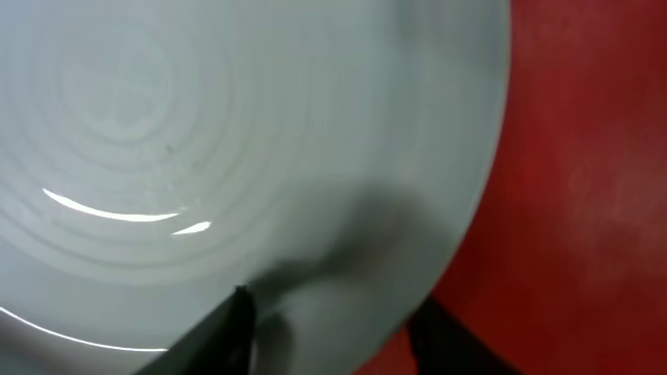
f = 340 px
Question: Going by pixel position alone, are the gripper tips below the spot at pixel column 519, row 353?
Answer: no

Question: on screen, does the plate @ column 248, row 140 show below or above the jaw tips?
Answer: above

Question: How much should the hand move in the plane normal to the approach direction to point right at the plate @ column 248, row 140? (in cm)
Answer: 2.4 left / 4.1 up

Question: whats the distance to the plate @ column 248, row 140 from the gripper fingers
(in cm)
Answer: 5.4

